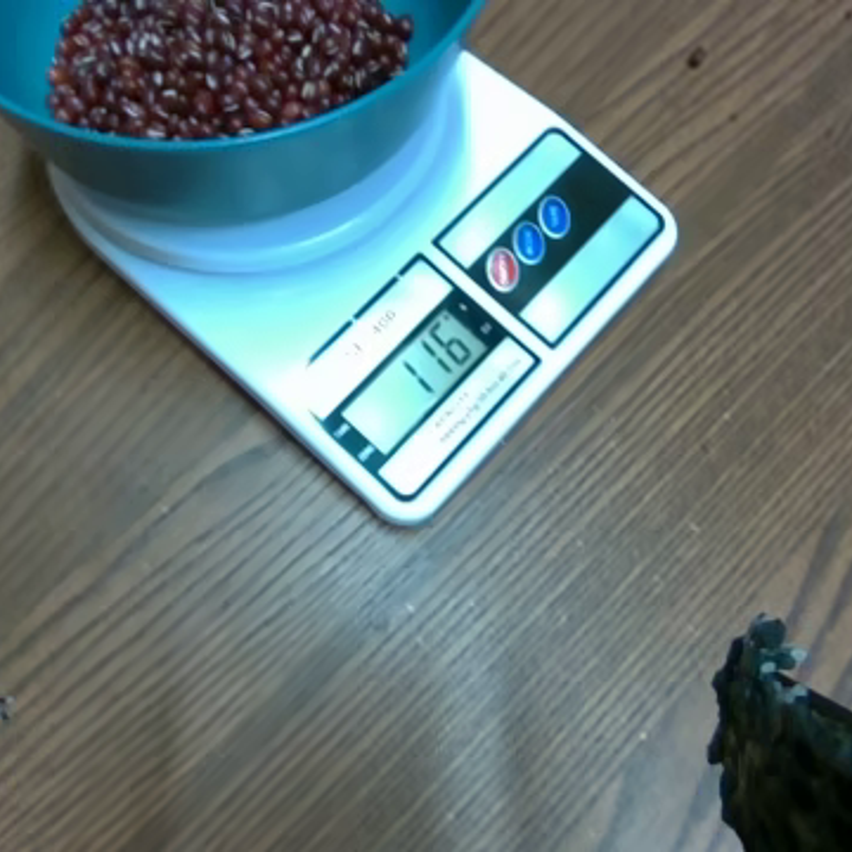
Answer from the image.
Operator question: is the blue bowl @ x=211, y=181 to the gripper's left in this view?
=> yes
Going 83 millimetres along the direction the fingers point: short of the white scale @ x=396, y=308 still?
=> yes
Where's the white scale relative to the claw, left or right?
=> right
